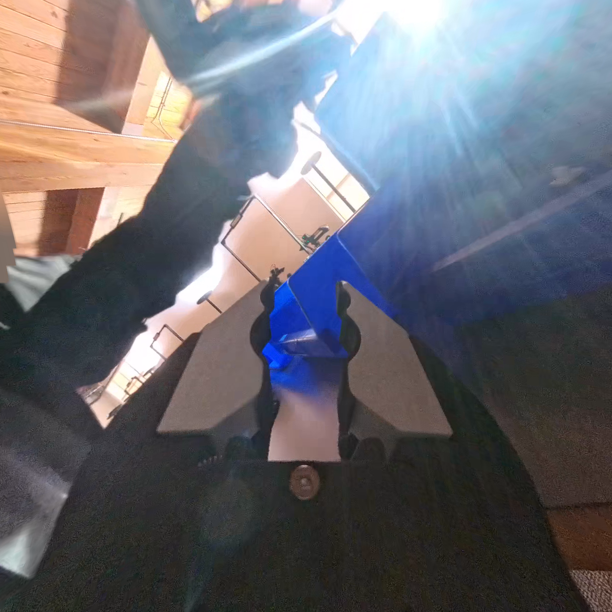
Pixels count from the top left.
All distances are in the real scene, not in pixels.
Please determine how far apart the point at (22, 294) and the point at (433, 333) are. 48.4 centimetres
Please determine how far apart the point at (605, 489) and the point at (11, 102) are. 346.7 centimetres
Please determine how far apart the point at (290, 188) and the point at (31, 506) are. 437.5 centimetres
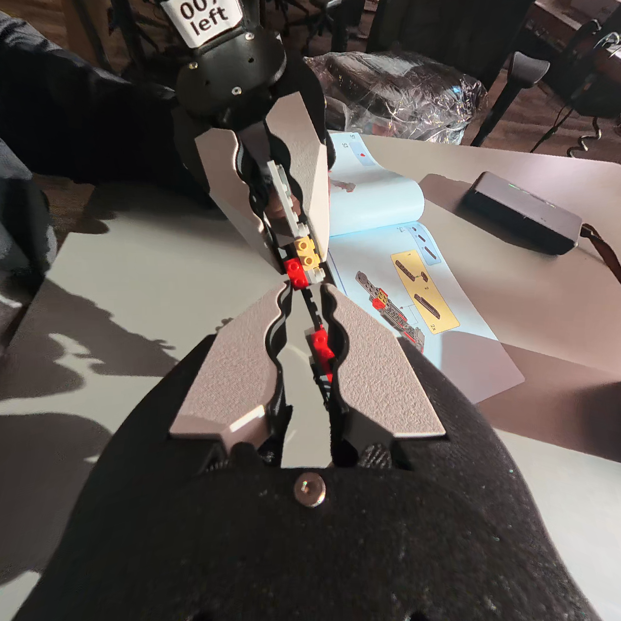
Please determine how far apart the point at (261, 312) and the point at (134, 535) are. 7.4 centimetres
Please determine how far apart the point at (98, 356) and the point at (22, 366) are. 4.7 centimetres
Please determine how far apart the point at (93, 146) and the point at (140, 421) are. 30.7 centimetres
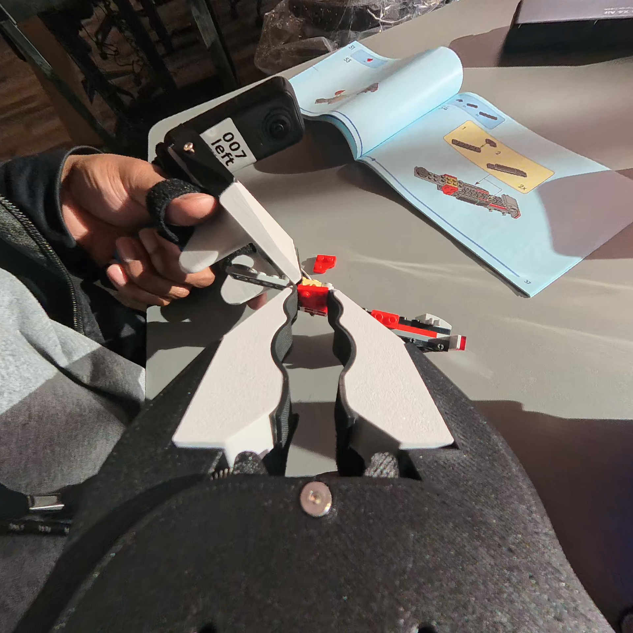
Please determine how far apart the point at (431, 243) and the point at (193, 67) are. 302.9 centimetres
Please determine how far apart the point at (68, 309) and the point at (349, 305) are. 21.4 centimetres
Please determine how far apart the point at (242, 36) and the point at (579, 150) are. 310.6 centimetres
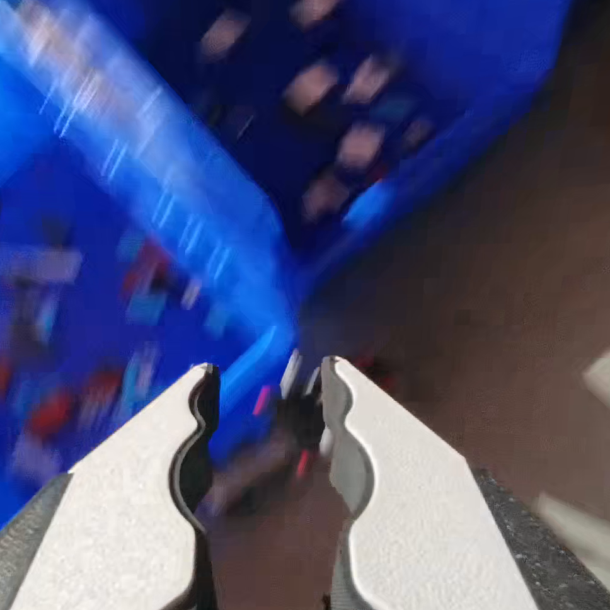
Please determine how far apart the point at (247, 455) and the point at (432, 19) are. 31.5 centimetres
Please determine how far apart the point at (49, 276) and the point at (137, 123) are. 14.2 centimetres
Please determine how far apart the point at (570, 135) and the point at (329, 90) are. 17.4 centimetres
